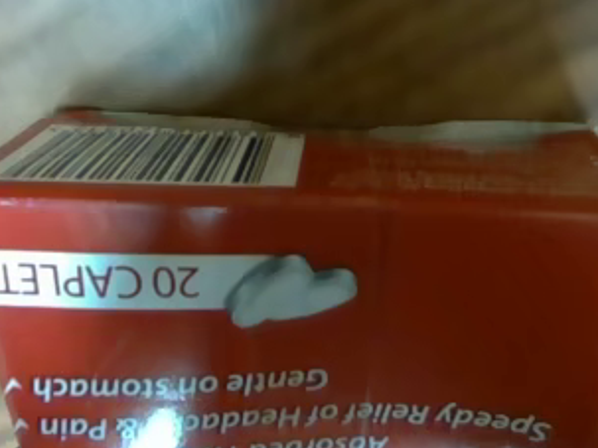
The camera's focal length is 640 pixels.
1. camera to pixel (95, 401) distance pls
(Unit: mm) Answer in a sentence.
The depth of pixel (95, 401) is 64 mm.
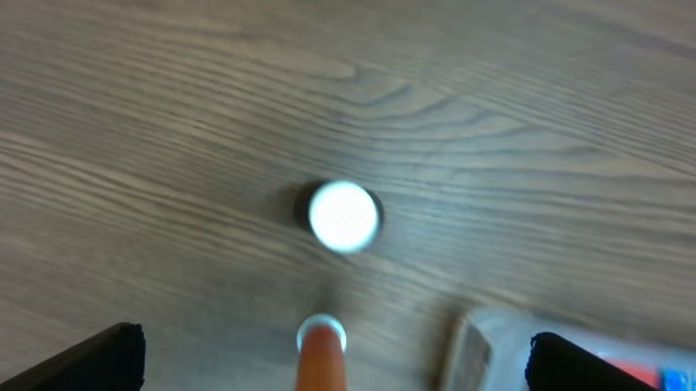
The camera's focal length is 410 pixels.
2. camera to pixel (505, 219) distance pls
(Unit: mm) Answer in a sentence.
The depth of pixel (505, 219) is 296 mm.
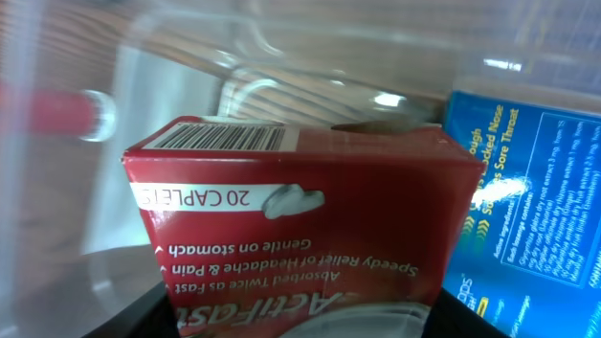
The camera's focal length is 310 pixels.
3. camera to pixel (351, 268) distance pls
(Unit: mm) Answer in a sentence.
The depth of pixel (351, 268) is 68 mm.
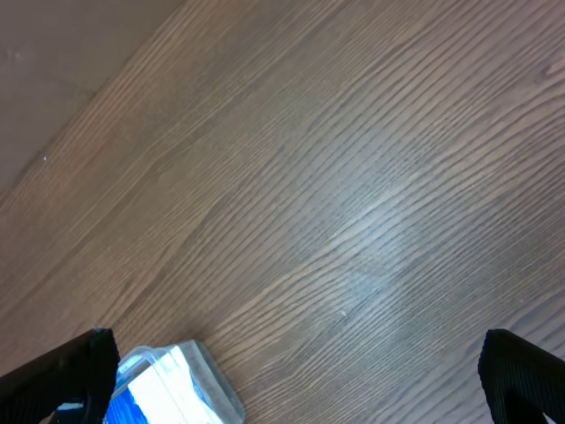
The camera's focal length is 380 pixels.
4. camera to pixel (175, 300) distance pls
(Unit: mm) Answer in a sentence.
The depth of pixel (175, 300) is 478 mm.
